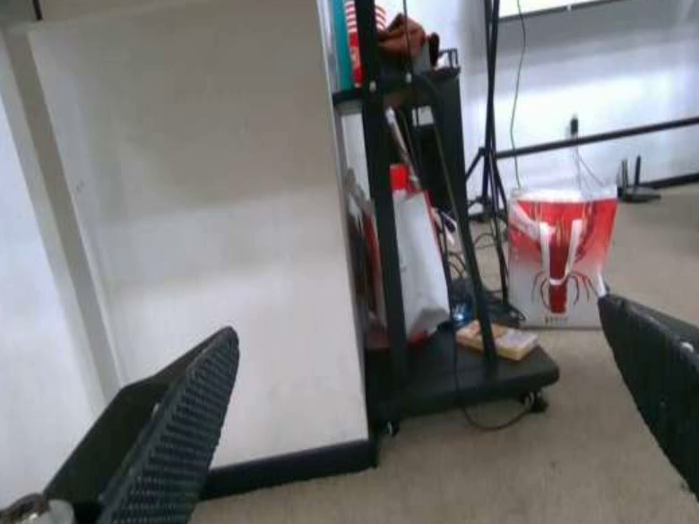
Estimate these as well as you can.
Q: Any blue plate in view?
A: No.
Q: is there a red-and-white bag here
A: Yes.
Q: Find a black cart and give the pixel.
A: (451,356)
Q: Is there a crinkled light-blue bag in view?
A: No.
